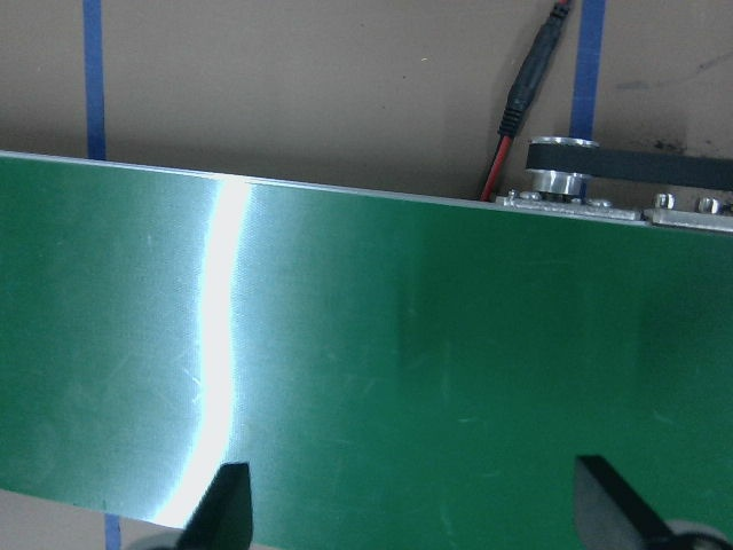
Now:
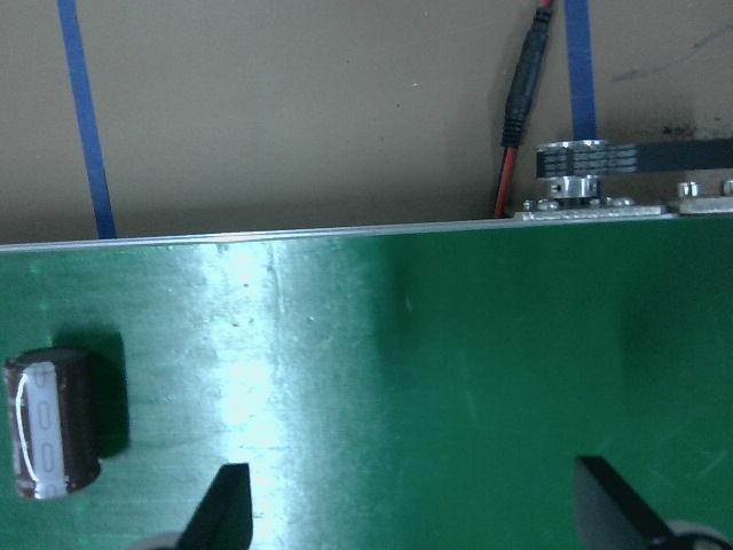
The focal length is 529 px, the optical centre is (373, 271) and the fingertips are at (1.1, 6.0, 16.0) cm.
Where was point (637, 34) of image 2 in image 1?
[647, 46]
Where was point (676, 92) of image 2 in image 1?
[674, 109]
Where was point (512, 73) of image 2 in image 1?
[520, 64]
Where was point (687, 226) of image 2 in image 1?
[657, 235]
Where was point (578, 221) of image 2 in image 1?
[556, 214]
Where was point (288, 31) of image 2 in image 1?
out of view
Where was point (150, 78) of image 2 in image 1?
[163, 9]
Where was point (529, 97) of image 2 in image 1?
[533, 90]
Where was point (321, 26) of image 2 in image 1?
out of view
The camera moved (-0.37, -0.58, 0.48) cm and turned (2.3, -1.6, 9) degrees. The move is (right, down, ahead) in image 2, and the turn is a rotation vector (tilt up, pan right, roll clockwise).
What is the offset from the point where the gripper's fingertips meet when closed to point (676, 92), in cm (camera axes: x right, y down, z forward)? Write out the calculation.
Match in image 1: (674, 109)
Lens distortion: small
Corrected for the turn = (674, 109) rotated by (-2.3, 1.6, -9) degrees = (662, 83)
Parallax in x = 662 − 676 = -14 px
Pixels from centre = 662 − 373 = 289 px
Depth = (focal length × move right − pixels from centre × move ahead) ÷ parallax = (529 × (-0.37) − 289 × 0.48) ÷ (-14) = (-195.73 − 138.72) ÷ (-14) = -334.45 ÷ (-14) = 23.9 cm
Right of the camera = (x − centre x) × depth ÷ focal length = (676 − 373) × 23.9 ÷ 529 = 13.7 cm
Down from the camera = (y − centre y) × depth ÷ focal length = (92 − 271) × 23.9 ÷ 529 = -8.1 cm
From the fingertips = (right, down, depth) − fingertips = (13.7, -8.1, 23.9) − (1.1, 6.0, 16.0) = (12.6, -14.1, 7.9) cm
Would closing now pinch that exact spot? no
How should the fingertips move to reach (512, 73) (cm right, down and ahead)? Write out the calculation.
Match in image 1: (520, 64)
Lens distortion: small
Corrected for the turn = (520, 64) rotated by (-2.3, 1.6, -9) degrees = (501, 65)
Parallax in x = 501 − 512 = -11 px
Pixels from centre = 501 − 373 = 128 px
Depth = (focal length × move right − pixels from centre × move ahead) ÷ parallax = (529 × (-0.37) − 128 × 0.48) ÷ (-11) = (-195.73 − 61.44) ÷ (-11) = -257.17 ÷ (-11) = 23.4 cm
Right of the camera = (x − centre x) × depth ÷ focal length = (512 − 373) × 23.4 ÷ 529 = 6.1 cm
Down from the camera = (y − centre y) × depth ÷ focal length = (73 − 271) × 23.4 ÷ 529 = -8.8 cm
From the fingertips = (right, down, depth) − fingertips = (6.1, -8.8, 23.4) − (1.1, 6.0, 16.0) = (5.0, -14.8, 7.4) cm
Would closing now pinch that exact spot? no
